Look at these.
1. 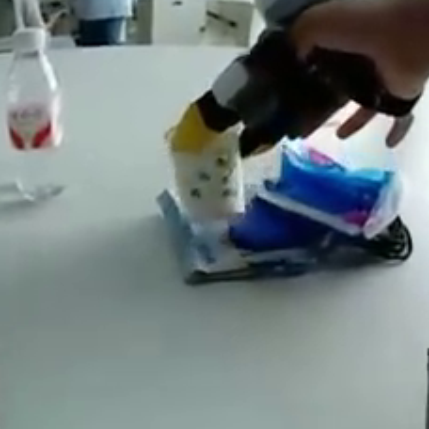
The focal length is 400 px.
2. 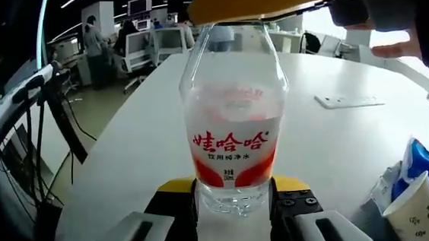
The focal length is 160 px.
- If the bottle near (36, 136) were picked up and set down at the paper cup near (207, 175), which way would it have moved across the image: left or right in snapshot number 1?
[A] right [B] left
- [A] right
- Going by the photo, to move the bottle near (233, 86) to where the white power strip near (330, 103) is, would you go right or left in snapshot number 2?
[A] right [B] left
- [A] right
